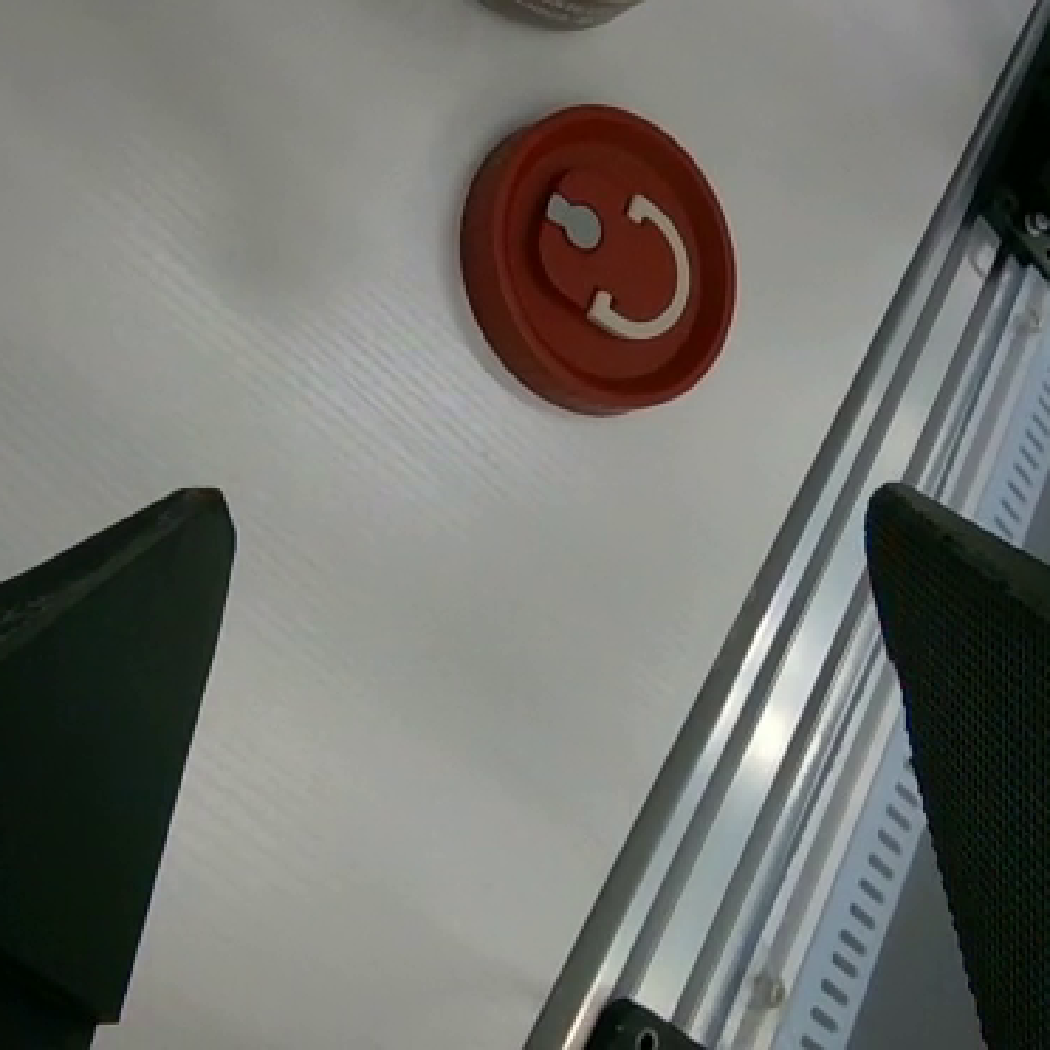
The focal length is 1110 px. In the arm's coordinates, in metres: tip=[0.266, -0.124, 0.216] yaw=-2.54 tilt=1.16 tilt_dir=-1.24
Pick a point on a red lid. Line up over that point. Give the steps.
Red lid: at (594, 232)
Spot straight below the gripper: (173, 566)
Offset right in the image ≈ 0.138 m
Offset up in the image ≈ 0.123 m
Image right, in the arm's axes = (cos(yaw), sin(yaw)) = (cos(-2.54), sin(-2.54)) = (-0.824, -0.566)
Image up, in the arm's axes = (-sin(yaw), cos(yaw)) = (0.566, -0.824)
Move = offset right × image right + offset up × image up = 0.138 × (-0.824, -0.566) + 0.123 × (0.566, -0.824) = (-0.044, -0.179) m
Goal = tip + move = (0.266, -0.124) + (-0.044, -0.179) = (0.222, -0.303) m
Length of the move = √((-0.044)² + (-0.179)²) = 0.184 m
Already lined up (within 0.02 m)? 0.184 ≥ 0.02, so no
